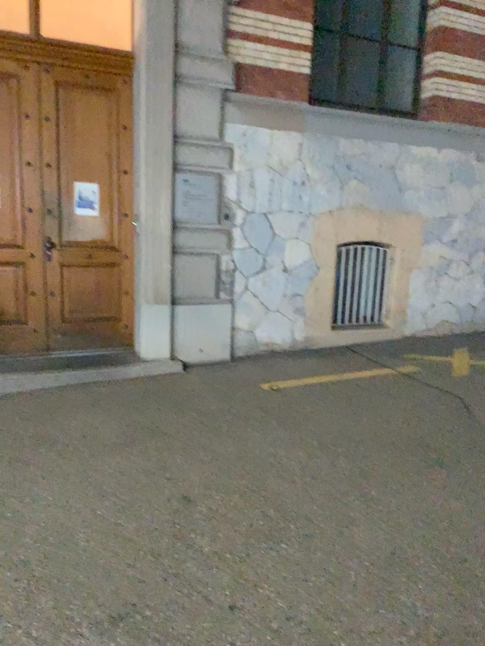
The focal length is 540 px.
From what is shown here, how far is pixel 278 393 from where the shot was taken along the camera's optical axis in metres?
4.67

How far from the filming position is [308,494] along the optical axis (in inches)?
120

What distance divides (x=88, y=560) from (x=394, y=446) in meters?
2.15

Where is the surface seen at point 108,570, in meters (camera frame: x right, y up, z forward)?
(-0.59, -1.13, 2.38)

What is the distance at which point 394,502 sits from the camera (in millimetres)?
2988

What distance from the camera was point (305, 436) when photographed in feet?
12.5

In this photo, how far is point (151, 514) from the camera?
2.82m

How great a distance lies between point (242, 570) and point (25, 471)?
158 cm

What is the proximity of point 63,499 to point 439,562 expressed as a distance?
196 cm

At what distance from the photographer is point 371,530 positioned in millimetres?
2723

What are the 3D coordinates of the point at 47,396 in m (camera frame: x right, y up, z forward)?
(-1.64, -0.68, 4.55)

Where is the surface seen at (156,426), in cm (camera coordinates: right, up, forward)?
(-62, -81, 394)

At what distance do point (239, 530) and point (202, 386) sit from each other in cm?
219

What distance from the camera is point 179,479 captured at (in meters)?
3.19

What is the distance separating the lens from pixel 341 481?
10.5ft

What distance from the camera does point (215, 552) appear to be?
252 centimetres
